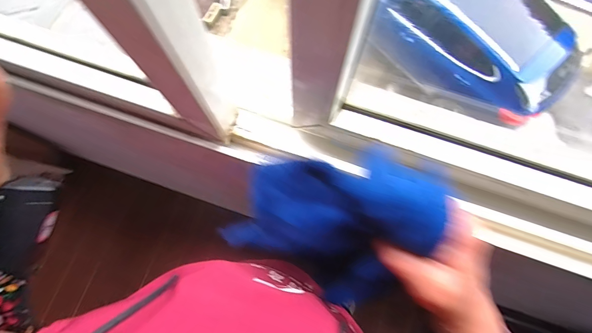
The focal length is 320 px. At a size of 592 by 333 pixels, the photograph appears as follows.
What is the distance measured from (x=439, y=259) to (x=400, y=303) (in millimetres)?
233

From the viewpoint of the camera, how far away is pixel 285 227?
0.892ft

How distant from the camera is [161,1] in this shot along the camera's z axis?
0.178 m

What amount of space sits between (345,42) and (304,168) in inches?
3.97

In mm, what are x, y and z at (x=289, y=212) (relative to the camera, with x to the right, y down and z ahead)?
(-6, 39, 269)

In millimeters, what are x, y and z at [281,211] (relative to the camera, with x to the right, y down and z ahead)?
(-12, 39, 273)

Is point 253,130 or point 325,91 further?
point 253,130

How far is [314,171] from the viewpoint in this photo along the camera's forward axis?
251 mm

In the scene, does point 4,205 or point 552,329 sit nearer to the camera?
point 4,205

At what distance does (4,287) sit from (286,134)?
298 mm

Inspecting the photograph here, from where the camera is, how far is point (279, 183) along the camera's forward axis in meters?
0.274

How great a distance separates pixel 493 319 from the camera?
0.800ft

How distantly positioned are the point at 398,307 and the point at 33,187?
1.352 feet

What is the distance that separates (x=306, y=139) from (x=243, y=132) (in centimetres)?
7.8

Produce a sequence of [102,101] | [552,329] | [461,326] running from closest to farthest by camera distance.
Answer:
1. [461,326]
2. [102,101]
3. [552,329]

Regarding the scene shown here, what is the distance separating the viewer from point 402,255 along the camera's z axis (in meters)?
0.216

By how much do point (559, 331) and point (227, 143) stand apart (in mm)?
1382

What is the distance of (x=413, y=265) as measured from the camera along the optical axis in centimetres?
21.2

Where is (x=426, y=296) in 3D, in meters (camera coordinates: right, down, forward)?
(0.087, 0.086, 0.211)

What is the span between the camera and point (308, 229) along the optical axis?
259 millimetres

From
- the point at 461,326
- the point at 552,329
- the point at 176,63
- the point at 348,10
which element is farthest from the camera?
the point at 552,329

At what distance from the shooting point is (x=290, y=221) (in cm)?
26.9
